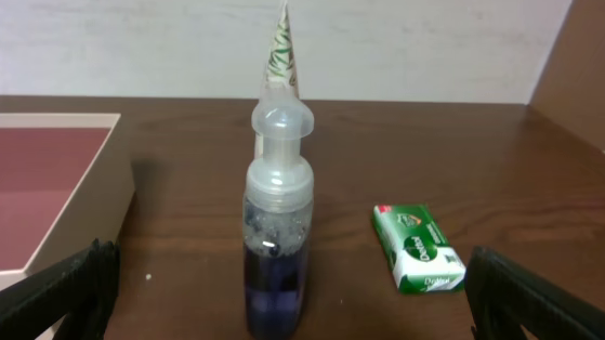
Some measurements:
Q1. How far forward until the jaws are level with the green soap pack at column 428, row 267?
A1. I'd say 14.3 cm.

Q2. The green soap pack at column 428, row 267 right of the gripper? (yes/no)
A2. Yes

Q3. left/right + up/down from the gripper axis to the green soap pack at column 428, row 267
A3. The gripper should go 10.9 cm to the right and 13.6 cm down.

